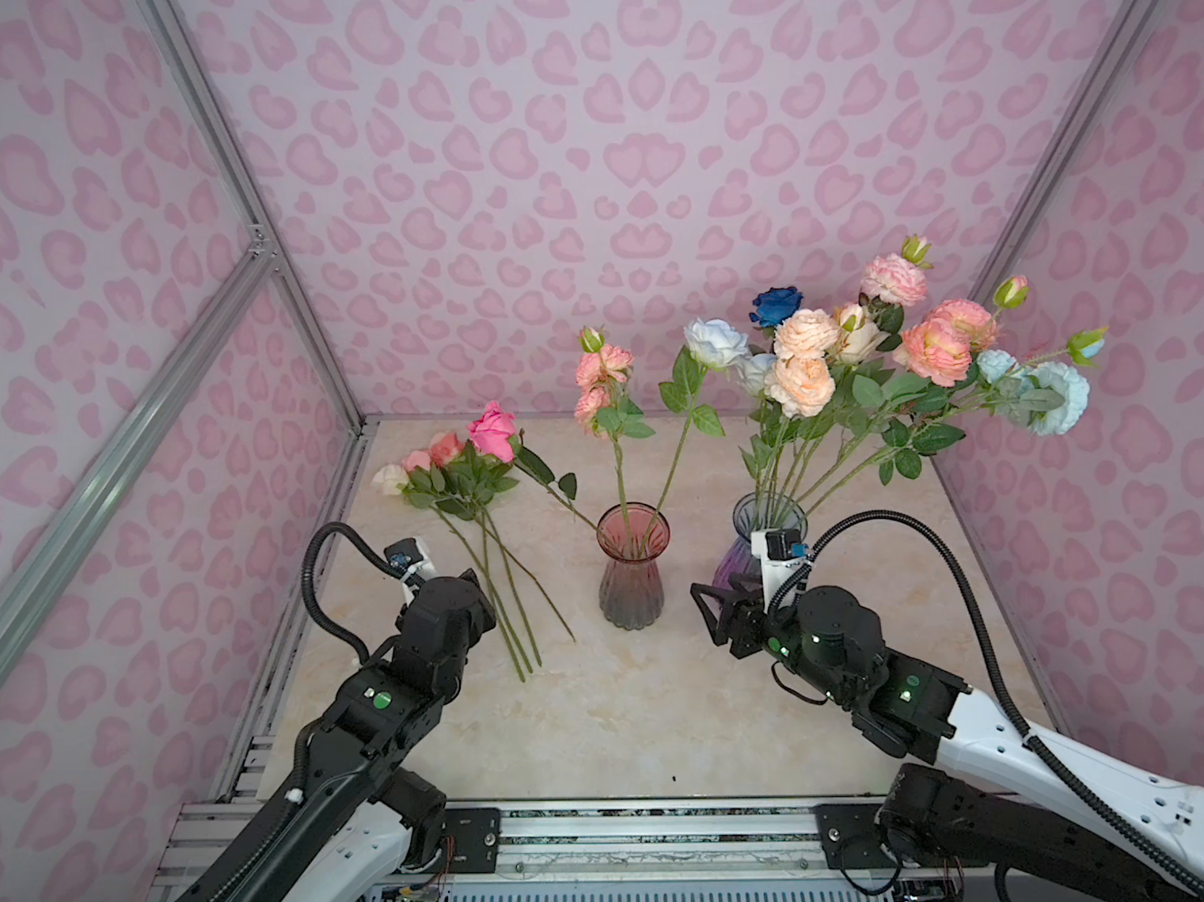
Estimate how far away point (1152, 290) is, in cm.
75.0
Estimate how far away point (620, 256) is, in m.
1.00
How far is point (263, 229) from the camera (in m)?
0.92
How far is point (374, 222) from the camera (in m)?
0.95
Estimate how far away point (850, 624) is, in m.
0.54
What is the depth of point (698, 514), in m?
1.08
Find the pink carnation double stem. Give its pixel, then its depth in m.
(888, 282), 0.676 m
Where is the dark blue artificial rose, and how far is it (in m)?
(771, 307), 0.761 m
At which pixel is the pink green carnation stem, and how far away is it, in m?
(946, 348), 0.605 m
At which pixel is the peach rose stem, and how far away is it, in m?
(801, 384), 0.666 m
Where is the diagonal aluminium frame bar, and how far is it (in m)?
(250, 272), 0.886 m
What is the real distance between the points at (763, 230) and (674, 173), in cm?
17.7
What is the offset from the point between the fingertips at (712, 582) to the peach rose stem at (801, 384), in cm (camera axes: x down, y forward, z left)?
-23.9, -8.2, -8.6
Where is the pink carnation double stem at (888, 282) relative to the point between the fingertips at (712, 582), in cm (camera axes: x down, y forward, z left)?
-35.7, -7.2, -18.9
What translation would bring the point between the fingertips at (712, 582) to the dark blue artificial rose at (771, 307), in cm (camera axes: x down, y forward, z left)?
-35.1, 1.3, -7.9
